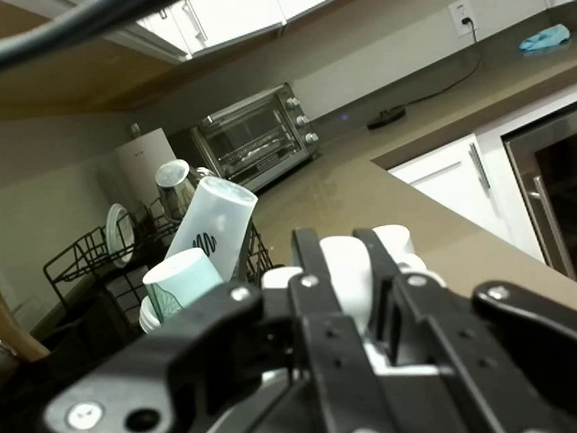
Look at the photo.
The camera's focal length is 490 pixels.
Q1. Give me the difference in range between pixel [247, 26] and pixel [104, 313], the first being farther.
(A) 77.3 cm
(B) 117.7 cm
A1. B

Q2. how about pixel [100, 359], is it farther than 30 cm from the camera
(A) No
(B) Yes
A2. B

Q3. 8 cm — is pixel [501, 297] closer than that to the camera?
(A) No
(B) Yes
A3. A

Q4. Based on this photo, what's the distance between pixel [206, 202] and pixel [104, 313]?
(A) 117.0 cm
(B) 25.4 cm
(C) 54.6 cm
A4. B

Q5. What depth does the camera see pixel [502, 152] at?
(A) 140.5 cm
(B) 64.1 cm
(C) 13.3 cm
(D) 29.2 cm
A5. A

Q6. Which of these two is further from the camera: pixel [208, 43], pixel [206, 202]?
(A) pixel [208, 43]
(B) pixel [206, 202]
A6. A

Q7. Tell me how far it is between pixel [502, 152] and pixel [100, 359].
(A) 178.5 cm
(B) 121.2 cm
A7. B

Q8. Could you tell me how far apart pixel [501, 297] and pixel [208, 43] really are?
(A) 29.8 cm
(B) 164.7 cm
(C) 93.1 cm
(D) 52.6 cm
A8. B

